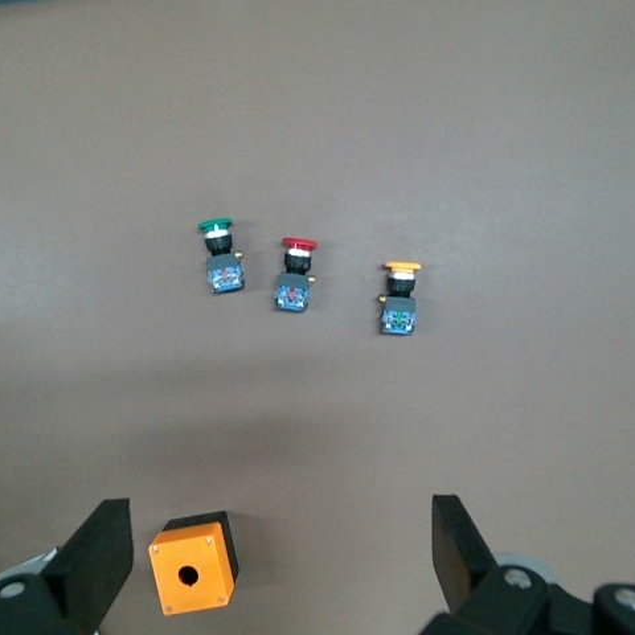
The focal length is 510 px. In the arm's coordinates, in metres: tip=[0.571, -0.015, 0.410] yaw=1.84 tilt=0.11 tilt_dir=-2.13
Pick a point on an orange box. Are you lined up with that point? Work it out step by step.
Orange box: at (193, 554)
Going straight down, the gripper lands at: (331, 359)
Offset right in the image: about -0.146 m
Offset up in the image: about -0.198 m
Image right, in the arm's axes = (cos(yaw), sin(yaw)) = (cos(1.84), sin(1.84)) = (-0.266, 0.964)
Image up, in the arm's axes = (-sin(yaw), cos(yaw)) = (-0.964, -0.266)
Move = offset right * image right + offset up * image up = -0.146 * (-0.266, 0.964) + (-0.198) * (-0.964, -0.266) = (0.230, -0.088) m
Target = tip + move = (0.571, -0.015) + (0.230, -0.088) = (0.801, -0.103) m
Length of the move = sqrt(0.230^2 + (-0.088)^2) = 0.246 m
Lined up (within 0.02 m)? 0.246 >= 0.02, so no
